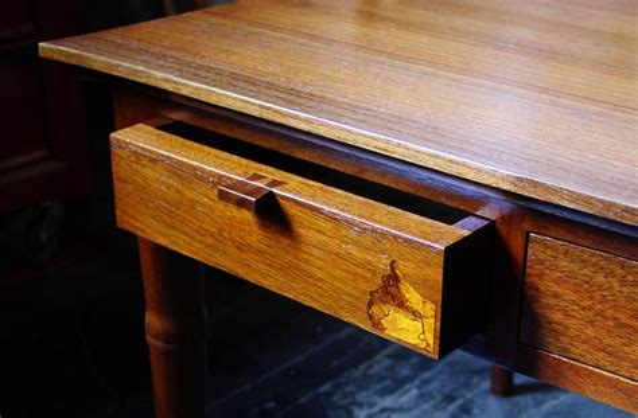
- Is the wooden drawer handle at (251, 192) in excess of 2 m from the lens?
- nope
- Is the spot at pixel (470, 98) in excess of 1 m from the lens?
- yep
- Is the spot at pixel (578, 273) in excess of 4 m from the lens?
- nope
